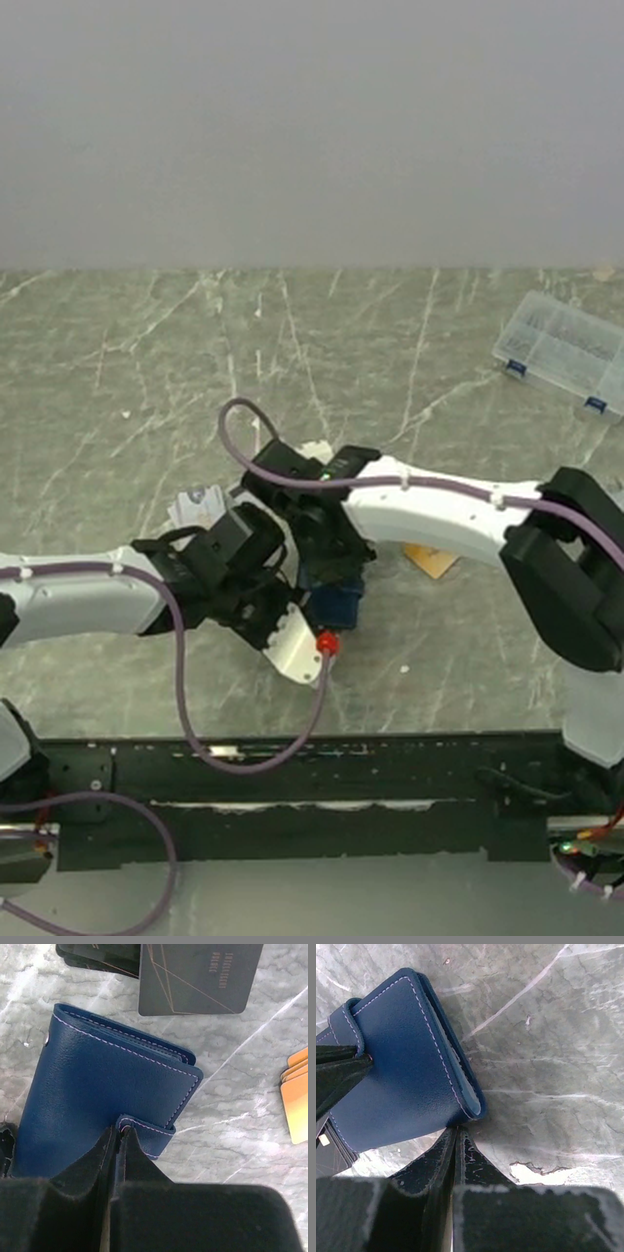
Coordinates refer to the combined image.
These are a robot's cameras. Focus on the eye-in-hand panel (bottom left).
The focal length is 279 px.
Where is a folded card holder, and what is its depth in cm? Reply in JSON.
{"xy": [102, 1085], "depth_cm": 13.3}
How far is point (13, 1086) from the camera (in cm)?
13.9
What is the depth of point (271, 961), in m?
0.119
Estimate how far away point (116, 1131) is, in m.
0.134
